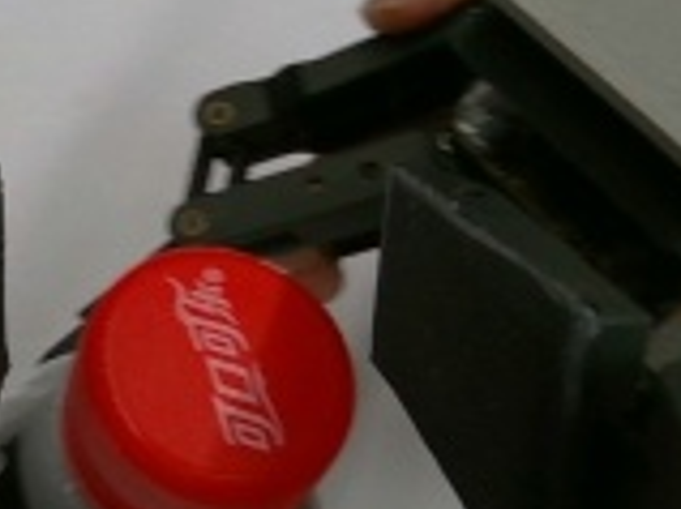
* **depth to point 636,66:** 12.8 cm
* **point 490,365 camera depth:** 9.4 cm
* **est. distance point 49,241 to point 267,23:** 13.4 cm
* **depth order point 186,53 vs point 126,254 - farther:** point 186,53
